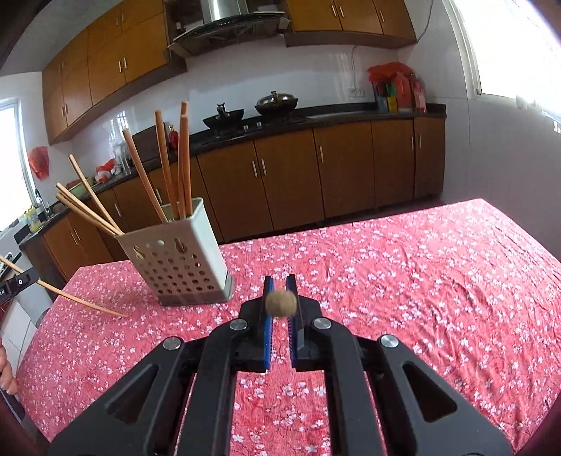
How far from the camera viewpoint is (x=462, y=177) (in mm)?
1240

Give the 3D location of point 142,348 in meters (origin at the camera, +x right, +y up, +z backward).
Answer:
(-0.200, -0.175, -0.230)

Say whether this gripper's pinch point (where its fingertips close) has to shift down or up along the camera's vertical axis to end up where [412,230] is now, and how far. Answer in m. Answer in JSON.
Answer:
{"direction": "up", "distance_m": 0.031}

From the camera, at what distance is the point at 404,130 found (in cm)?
127.4

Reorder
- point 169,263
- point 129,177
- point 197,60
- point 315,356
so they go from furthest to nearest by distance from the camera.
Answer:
point 197,60
point 129,177
point 169,263
point 315,356

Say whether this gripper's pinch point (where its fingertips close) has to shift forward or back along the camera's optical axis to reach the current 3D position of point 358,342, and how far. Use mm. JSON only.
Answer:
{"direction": "back", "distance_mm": 65}

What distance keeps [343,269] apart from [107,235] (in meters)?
1.975

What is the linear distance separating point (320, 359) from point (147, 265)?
0.286 m

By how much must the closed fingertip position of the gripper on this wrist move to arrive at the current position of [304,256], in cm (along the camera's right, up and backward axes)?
(4.0, -1.1, -23.4)

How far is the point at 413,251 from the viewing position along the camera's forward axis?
31.5cm

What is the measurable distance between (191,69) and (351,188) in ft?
5.581

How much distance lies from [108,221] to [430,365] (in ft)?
1.402

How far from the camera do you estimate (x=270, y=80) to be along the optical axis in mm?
1541

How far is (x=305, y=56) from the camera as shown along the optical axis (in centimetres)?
144.7

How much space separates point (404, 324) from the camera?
208 mm

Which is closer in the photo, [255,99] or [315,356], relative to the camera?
[315,356]

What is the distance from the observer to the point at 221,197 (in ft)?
4.670

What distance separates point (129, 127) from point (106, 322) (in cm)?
207.4

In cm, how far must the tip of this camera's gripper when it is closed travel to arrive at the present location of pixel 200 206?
17.4

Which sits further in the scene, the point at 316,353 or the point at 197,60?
the point at 197,60

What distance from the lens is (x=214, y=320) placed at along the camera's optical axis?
0.272 metres

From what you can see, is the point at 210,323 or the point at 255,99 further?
the point at 255,99

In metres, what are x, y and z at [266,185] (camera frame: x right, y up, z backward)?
(-0.091, 0.282, -1.416)

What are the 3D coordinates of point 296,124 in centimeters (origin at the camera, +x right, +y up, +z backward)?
(10.4, 64.4, -124.3)

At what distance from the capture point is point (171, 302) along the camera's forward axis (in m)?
0.304

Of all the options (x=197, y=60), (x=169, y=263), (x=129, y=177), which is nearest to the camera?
(x=169, y=263)

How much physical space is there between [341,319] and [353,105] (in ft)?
6.491
